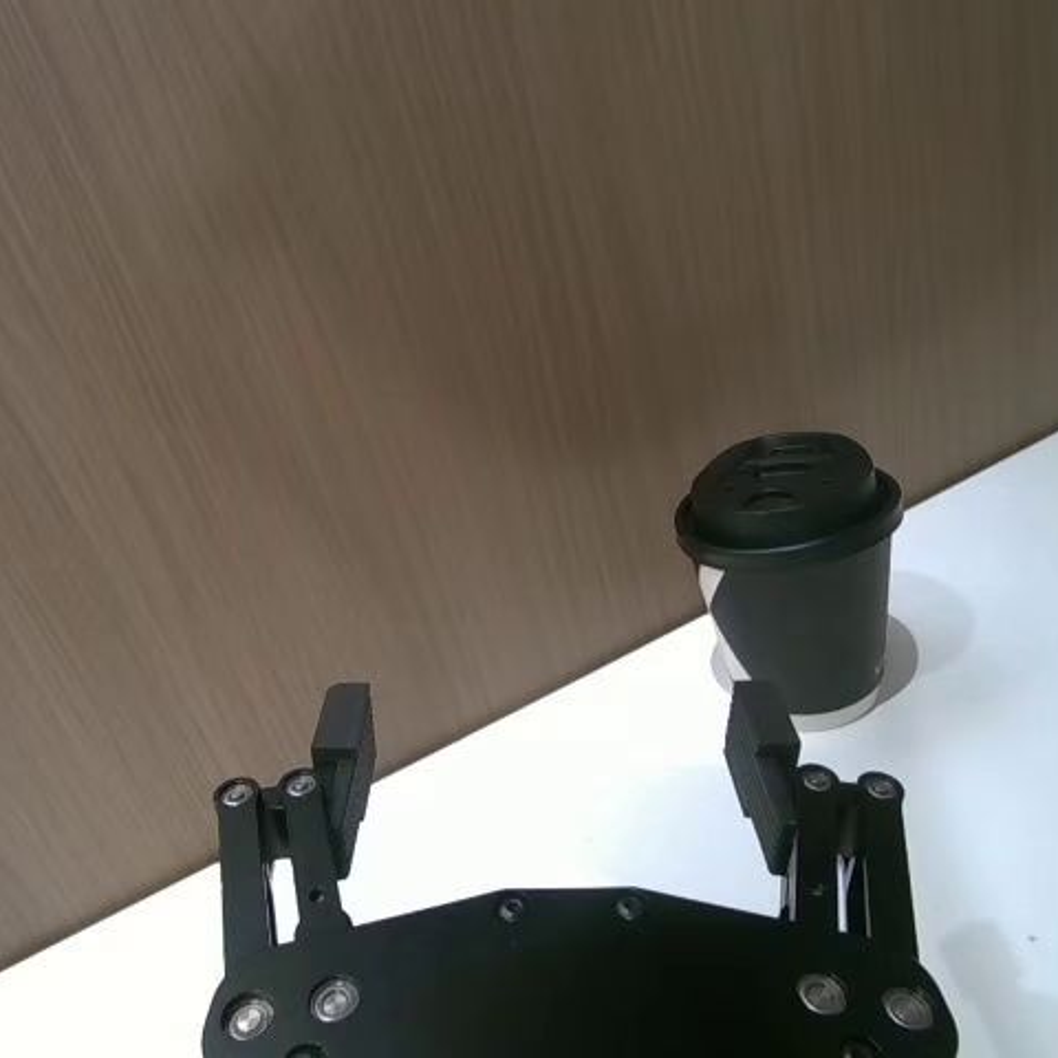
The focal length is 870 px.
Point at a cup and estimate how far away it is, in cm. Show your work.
Location: (783, 523)
Edges: (698, 568), (886, 590)
Size in the image = √((886 - 698)² + (590 - 568)²) = 189 px
Real size ≈ 7.5 cm
Distance = focal length · real size / size in the image = 870 · 7.5 / 189 = 34.5 cm
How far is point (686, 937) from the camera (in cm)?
11.7
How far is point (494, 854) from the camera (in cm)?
35.7
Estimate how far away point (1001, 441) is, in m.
0.54
